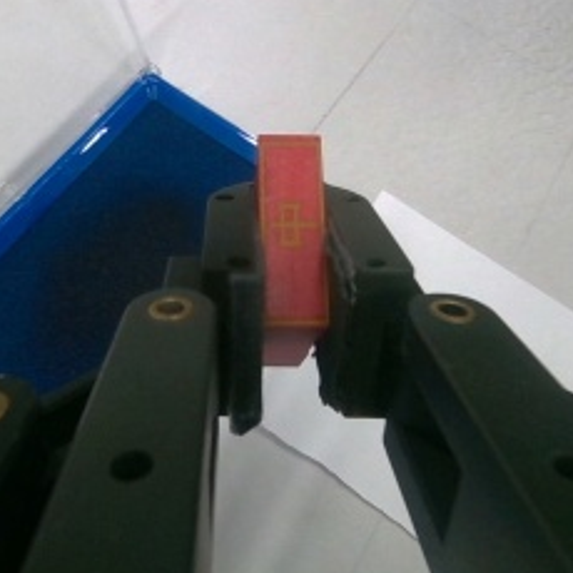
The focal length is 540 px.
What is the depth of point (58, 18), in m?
0.220
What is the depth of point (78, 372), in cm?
15.7
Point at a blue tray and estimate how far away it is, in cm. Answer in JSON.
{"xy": [13, 317], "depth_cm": 16.1}
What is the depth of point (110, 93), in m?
0.210
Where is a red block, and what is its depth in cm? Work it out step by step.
Position in the image: (290, 150)
Edge pixels: (288, 137), (298, 365)
Size in the image = √((298 − 288)² + (365 − 137)²) = 228 px
True size ≈ 4.6 cm
Distance from the camera = focal length × true size / size in the image = 540 × 4.6 / 228 = 10.9 cm
